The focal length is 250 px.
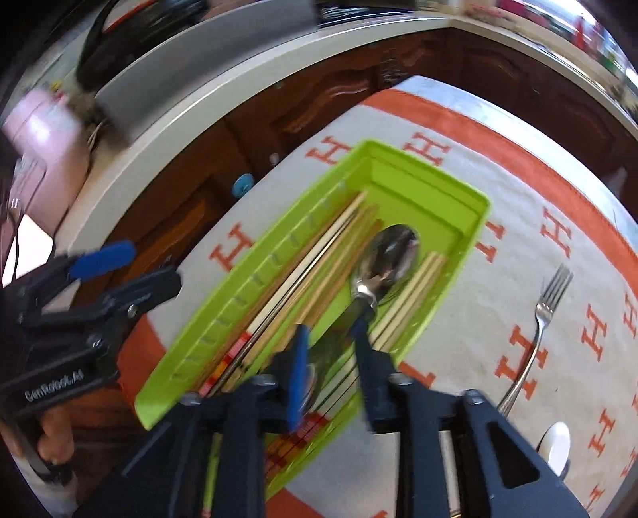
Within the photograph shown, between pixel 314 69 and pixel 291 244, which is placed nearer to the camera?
pixel 291 244

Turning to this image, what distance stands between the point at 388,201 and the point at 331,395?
166 mm

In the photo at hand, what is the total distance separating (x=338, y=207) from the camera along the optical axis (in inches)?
8.07

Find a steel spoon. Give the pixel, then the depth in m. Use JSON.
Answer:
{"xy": [391, 255], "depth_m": 0.159}

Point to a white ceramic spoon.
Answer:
(556,442)

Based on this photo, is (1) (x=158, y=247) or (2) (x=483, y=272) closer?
(2) (x=483, y=272)

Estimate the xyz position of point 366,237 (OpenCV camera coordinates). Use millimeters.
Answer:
(29, -29, 195)

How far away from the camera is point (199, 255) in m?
0.22

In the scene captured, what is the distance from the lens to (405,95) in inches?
11.09

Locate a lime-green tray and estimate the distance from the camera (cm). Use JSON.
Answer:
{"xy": [459, 199], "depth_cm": 16.6}

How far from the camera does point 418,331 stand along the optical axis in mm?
122

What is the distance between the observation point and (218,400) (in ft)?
0.24

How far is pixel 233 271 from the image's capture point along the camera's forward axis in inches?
6.03

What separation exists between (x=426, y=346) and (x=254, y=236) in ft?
0.57

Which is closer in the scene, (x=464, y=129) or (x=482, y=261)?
(x=482, y=261)

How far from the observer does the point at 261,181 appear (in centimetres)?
24.5

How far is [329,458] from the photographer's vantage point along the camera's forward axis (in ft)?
0.46

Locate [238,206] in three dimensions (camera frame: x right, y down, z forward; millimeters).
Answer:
(-96, -71, 237)

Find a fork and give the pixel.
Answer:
(546, 303)

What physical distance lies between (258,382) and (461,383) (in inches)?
5.63

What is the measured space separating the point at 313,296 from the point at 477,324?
0.417 ft
